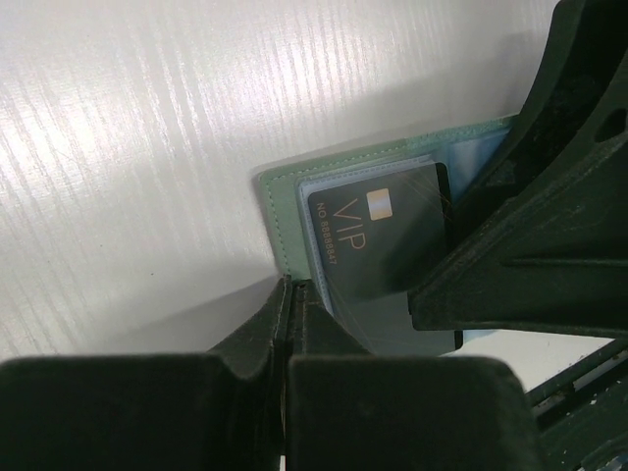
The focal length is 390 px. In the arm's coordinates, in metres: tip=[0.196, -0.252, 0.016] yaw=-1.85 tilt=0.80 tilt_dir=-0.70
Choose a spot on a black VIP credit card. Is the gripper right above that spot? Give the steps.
Black VIP credit card: at (378, 240)
Where the gripper would land: (296, 285)
Error right in the image ≈ 0.031 m
Error up in the image ≈ 0.018 m
Image right, in the arm's axes = (cos(yaw), sin(yaw)) = (cos(-1.85), sin(-1.85)) = (-0.276, -0.961)
Image up, in the arm's axes = (-sin(yaw), cos(yaw)) = (0.961, -0.276)
Move = error right × image right + error up × image up = 0.031 × (-0.276, -0.961) + 0.018 × (0.961, -0.276) = (0.009, -0.035) m
Target = tip + move = (0.196, -0.252) + (0.009, -0.035) = (0.205, -0.287) m
Length of the move = √(0.009² + (-0.035)²) = 0.036 m
Lined up (within 0.02 m)? 0.036 ≥ 0.02, so no
